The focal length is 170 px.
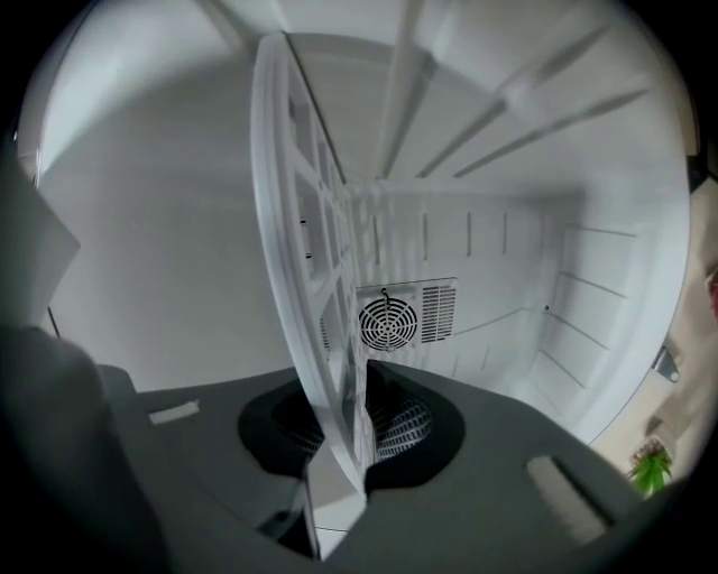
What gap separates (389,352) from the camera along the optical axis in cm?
23.5

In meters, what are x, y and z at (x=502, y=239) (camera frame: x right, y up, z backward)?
(0.204, 0.064, -0.195)

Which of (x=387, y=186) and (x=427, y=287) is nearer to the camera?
(x=387, y=186)

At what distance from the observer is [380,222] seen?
185 millimetres

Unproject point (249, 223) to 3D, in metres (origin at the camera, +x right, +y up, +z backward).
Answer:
(-0.145, 0.080, -0.194)

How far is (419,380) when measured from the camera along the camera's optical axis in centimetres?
7.4

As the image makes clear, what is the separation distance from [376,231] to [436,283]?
0.338 feet

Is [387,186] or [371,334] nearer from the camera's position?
[387,186]

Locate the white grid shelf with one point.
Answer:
(303, 248)

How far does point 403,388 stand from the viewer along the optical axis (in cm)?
6.9

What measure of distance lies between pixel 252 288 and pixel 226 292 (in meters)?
0.044

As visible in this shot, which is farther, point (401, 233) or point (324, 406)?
point (401, 233)

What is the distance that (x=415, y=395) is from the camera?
6.3 centimetres

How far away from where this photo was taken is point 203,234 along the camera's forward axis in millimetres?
183

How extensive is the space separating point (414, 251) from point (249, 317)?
0.251 metres

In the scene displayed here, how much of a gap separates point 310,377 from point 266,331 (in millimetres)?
223

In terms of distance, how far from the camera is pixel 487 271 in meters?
0.208

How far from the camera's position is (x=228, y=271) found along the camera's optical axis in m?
0.201
